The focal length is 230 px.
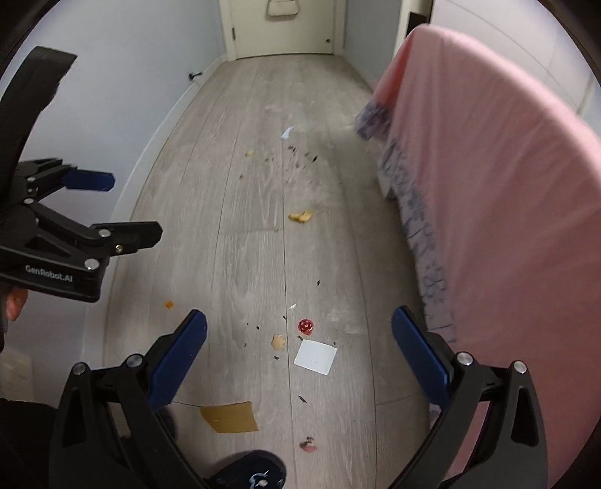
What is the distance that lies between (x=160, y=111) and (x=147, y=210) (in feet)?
1.552

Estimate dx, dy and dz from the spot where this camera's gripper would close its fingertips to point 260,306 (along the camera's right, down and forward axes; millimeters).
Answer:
(-81, 86, 351)

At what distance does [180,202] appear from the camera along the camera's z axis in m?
0.619

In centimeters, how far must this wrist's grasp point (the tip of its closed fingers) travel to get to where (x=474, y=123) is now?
33.1

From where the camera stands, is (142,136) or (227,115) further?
(227,115)

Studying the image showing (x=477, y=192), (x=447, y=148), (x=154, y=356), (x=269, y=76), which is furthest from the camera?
(x=269, y=76)

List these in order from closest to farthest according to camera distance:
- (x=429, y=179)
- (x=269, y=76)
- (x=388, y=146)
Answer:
1. (x=429, y=179)
2. (x=388, y=146)
3. (x=269, y=76)

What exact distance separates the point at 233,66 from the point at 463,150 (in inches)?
67.26

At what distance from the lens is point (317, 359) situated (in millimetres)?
424

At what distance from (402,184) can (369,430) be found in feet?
1.777

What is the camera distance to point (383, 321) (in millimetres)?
458

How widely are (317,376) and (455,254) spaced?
34.1 centimetres

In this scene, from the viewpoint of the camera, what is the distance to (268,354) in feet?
1.417

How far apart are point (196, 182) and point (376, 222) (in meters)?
0.552

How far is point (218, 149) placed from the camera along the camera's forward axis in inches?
28.77

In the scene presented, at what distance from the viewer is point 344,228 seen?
56.8 cm

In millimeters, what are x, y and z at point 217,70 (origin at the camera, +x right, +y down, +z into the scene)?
(-591, -1311, 1232)

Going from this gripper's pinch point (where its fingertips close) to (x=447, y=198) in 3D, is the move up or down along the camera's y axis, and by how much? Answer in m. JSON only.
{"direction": "up", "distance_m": 0.119}

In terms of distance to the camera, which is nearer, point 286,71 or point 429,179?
point 429,179

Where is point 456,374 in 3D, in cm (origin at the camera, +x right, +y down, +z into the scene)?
(6.0, 4.7, 6.2)

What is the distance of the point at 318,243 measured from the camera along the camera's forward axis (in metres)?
0.550

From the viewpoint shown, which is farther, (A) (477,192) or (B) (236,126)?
(B) (236,126)

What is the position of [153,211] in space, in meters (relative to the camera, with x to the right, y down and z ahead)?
(-0.452, -0.118, 0.608)

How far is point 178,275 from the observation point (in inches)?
20.15

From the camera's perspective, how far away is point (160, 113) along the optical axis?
0.710 metres

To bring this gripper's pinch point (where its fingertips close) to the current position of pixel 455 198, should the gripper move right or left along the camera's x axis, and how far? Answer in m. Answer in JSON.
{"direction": "right", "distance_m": 0.245}

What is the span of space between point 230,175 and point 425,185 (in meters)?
0.544
